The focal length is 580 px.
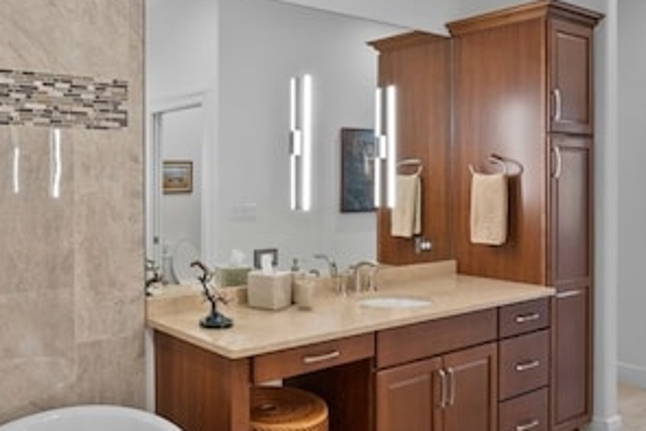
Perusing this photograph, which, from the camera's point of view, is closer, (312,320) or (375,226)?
(312,320)

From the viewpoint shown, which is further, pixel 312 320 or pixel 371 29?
pixel 371 29

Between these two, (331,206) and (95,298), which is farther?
(331,206)

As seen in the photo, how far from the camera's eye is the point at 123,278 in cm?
216

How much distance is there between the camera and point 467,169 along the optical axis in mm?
3563

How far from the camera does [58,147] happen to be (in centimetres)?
195

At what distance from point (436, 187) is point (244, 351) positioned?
1.98 meters

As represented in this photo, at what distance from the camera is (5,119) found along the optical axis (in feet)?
5.97

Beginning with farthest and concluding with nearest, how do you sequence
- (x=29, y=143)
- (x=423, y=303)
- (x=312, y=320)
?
(x=423, y=303) > (x=312, y=320) > (x=29, y=143)

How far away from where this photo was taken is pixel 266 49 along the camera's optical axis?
8.67 ft

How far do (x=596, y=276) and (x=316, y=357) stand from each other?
6.98 ft

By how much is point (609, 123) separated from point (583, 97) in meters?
0.21

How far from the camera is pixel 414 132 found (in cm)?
343

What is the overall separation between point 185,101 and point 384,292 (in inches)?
57.1

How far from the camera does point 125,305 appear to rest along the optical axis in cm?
217

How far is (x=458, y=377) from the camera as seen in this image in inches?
107

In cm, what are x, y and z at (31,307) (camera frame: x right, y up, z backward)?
(-104, -33, -191)

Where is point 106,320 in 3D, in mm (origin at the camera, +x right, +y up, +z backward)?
(-837, -405, -2114)

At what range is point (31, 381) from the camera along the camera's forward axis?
1919 millimetres

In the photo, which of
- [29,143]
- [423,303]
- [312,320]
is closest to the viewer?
[29,143]

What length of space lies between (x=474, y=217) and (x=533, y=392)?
0.92 metres

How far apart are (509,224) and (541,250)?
0.21m

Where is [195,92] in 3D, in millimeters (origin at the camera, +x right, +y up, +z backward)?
(-545, 519, -2372)
